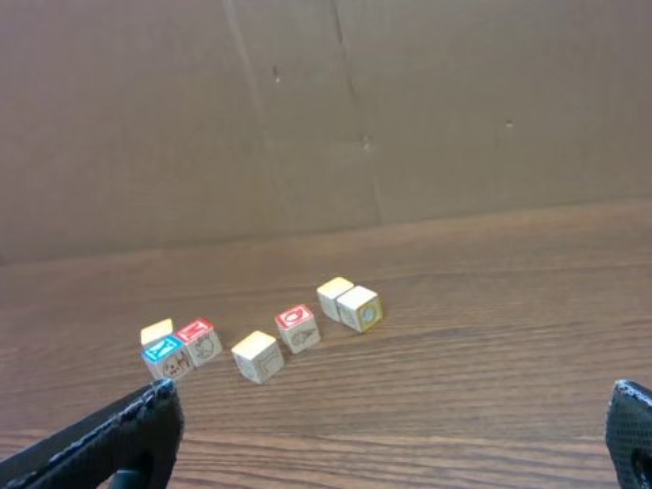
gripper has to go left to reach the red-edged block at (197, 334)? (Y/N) Y
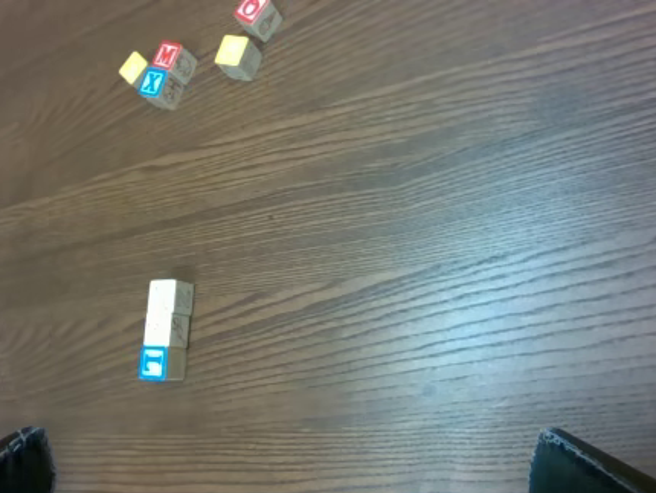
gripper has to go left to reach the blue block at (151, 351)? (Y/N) Y
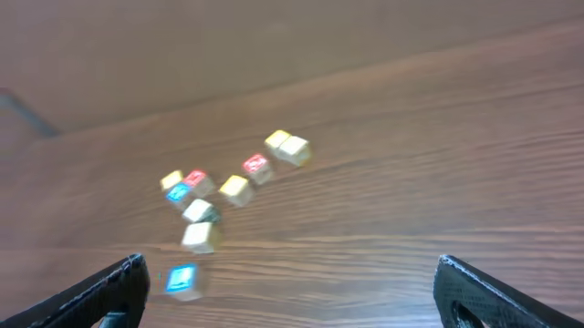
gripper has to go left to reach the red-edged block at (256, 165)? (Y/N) Y
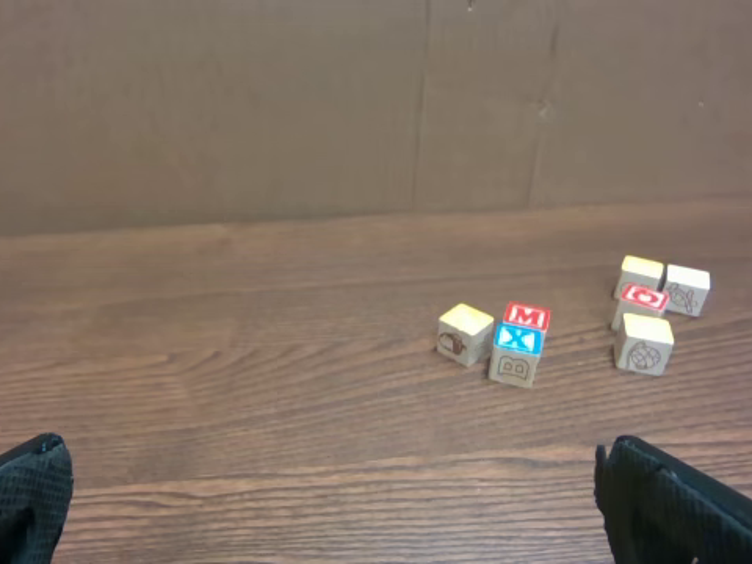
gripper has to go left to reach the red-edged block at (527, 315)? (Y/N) N
